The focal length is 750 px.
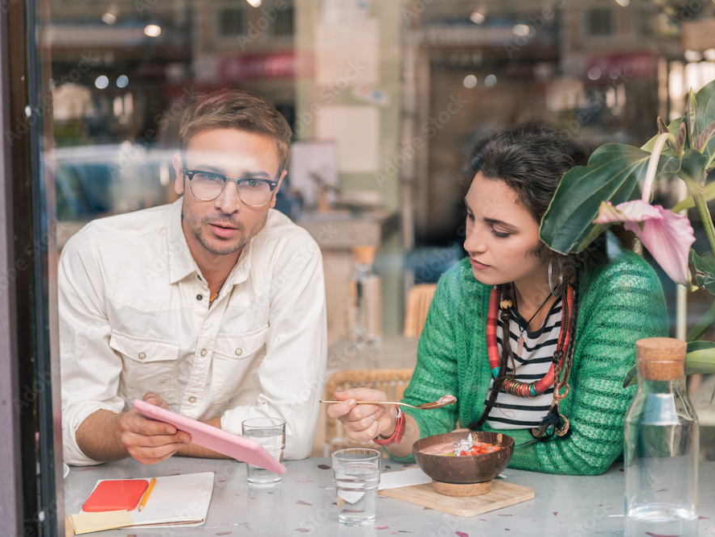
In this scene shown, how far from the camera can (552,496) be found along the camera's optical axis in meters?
1.07

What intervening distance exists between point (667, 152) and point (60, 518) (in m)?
0.81

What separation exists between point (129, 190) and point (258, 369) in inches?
40.3

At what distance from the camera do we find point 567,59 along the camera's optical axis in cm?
539

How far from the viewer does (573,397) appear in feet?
4.33

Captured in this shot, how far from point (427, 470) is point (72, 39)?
1688 millimetres

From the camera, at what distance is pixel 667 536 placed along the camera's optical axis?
890mm

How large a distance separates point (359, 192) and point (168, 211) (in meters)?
3.06

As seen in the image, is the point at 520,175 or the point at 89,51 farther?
the point at 89,51

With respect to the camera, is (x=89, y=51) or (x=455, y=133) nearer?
(x=89, y=51)

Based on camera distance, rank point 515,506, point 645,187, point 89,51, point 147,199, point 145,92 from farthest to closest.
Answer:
point 145,92, point 89,51, point 147,199, point 515,506, point 645,187

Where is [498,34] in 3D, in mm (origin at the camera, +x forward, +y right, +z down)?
(5392, 1012, -1683)

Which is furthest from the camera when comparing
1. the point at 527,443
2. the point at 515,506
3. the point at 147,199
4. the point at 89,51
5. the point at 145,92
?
the point at 145,92

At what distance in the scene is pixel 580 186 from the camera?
2.79ft

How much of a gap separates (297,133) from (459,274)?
9.88 ft

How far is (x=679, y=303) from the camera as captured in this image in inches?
99.4

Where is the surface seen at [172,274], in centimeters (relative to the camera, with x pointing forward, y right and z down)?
(143, -35, 1)

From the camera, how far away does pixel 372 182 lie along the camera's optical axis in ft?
14.7

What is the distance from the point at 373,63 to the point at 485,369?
340cm

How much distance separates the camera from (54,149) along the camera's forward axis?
83cm

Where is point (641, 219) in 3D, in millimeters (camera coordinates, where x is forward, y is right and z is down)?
(760, 288, -50)

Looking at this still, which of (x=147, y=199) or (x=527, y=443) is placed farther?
(x=147, y=199)

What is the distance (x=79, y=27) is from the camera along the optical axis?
3.59 meters
